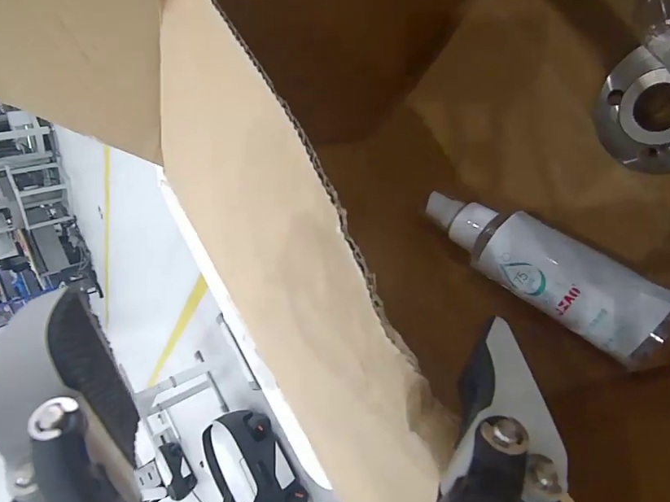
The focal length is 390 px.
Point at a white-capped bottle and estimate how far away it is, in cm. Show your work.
Pixel: (596, 296)
Opposite edges: (529, 303), (565, 235)
Size in the image = √((565 - 529)² + (303 - 235)²) = 77 px
True size ≈ 3.8 cm
Depth = focal length · true size / size in the image = 390 · 3.8 / 77 = 19.2 cm
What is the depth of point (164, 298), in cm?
306.0
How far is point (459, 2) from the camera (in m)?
0.203
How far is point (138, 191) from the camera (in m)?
2.663
